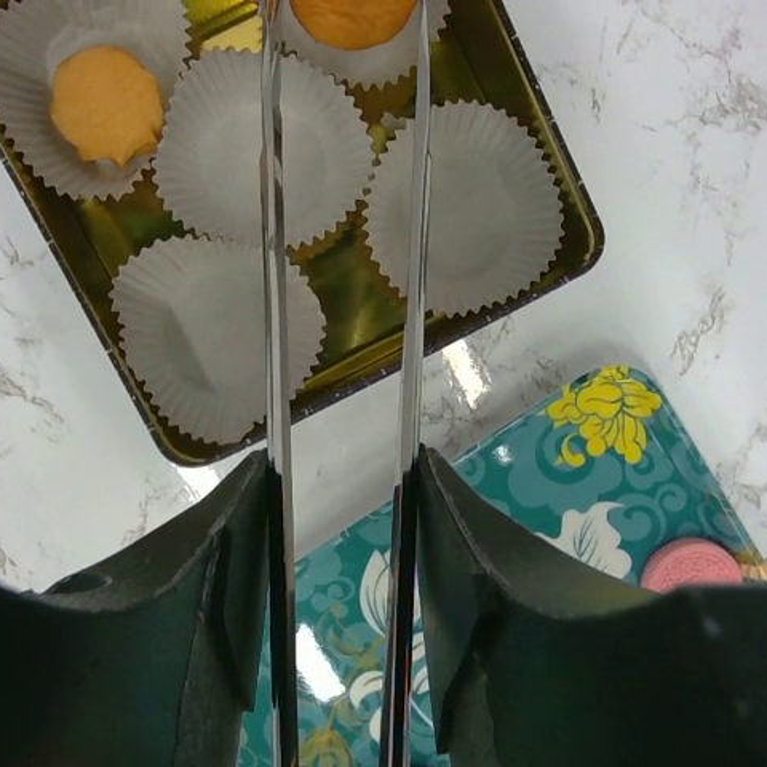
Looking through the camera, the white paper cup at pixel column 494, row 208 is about 252 mm away.
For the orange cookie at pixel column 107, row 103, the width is 41 mm.
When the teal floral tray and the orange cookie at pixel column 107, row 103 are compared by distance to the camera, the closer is the orange cookie.
